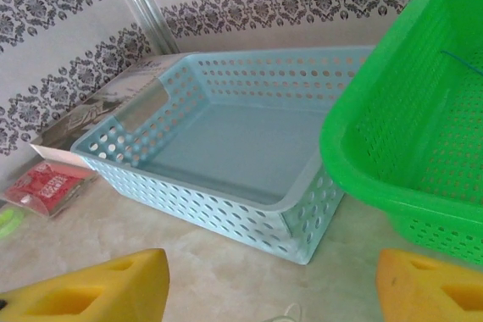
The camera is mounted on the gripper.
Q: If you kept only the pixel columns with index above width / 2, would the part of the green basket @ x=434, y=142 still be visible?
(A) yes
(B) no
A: (A)
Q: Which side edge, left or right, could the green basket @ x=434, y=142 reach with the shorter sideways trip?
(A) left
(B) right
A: (B)
